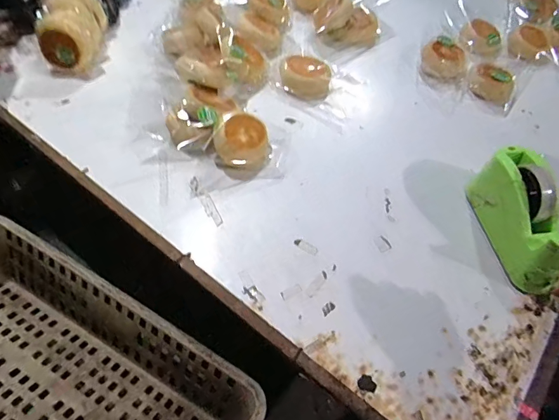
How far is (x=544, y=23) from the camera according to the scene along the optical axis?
2.911 feet

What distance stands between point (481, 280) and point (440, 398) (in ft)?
0.599

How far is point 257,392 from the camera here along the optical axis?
2.023 ft

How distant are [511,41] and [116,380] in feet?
3.400

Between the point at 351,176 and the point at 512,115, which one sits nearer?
the point at 351,176

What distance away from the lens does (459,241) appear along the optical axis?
61.7 cm

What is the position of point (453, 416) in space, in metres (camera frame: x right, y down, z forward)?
(0.212, 0.249, 0.485)

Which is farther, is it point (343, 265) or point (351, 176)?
point (351, 176)

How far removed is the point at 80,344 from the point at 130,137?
1.233 feet

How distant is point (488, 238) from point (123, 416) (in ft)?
2.109

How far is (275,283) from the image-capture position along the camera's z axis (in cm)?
58.6

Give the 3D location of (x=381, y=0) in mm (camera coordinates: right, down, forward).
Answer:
(221, -450, 862)

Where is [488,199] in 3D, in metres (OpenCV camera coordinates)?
(0.316, -0.016, 0.598)

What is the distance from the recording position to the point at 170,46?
0.814 m

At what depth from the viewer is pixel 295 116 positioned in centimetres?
75.4

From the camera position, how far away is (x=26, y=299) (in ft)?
2.618

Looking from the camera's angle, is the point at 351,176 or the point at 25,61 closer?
the point at 351,176

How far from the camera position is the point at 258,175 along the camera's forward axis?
2.243ft

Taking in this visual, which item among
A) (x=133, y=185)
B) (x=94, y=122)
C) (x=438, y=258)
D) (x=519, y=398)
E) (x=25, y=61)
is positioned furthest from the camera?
(x=25, y=61)

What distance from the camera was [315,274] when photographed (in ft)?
1.939

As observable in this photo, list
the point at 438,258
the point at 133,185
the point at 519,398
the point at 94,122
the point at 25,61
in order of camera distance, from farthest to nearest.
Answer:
the point at 25,61 → the point at 94,122 → the point at 133,185 → the point at 438,258 → the point at 519,398

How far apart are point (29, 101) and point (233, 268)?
1.726ft

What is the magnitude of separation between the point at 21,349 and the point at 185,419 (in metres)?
0.302
